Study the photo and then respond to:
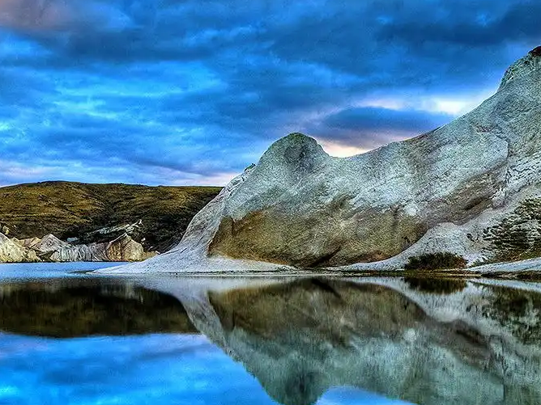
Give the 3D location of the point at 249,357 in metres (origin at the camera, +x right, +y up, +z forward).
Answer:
(-0.26, -2.25, 10.10)

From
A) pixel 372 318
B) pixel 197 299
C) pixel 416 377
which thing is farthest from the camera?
pixel 197 299

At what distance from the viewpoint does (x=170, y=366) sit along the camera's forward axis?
9.46 metres

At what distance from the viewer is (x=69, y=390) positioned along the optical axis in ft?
26.3

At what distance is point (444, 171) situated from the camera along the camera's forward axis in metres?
46.0

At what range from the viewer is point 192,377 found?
8582mm

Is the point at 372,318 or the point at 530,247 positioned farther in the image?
the point at 530,247

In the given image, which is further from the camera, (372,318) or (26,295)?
(26,295)

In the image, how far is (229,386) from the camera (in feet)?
26.1

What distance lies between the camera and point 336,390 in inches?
300

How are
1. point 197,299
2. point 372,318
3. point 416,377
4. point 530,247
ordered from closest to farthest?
point 416,377 → point 372,318 → point 197,299 → point 530,247

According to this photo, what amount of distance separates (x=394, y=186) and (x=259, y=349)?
121 feet

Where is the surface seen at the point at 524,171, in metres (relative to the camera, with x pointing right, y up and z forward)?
(16.36, 1.96, 43.85)

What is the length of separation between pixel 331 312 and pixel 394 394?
9441 mm

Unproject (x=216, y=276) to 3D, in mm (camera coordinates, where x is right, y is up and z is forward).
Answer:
(-2959, -4480, 42021)

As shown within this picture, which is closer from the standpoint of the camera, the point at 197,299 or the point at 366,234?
the point at 197,299

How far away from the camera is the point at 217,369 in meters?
9.13

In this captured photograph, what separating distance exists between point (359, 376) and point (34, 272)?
55.0 metres

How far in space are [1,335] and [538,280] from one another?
2300 cm

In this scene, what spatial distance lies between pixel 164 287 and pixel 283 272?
14.2 meters

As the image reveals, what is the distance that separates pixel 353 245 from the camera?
1835 inches

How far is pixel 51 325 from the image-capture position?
1526 centimetres

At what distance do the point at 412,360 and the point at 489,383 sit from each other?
6.24 feet
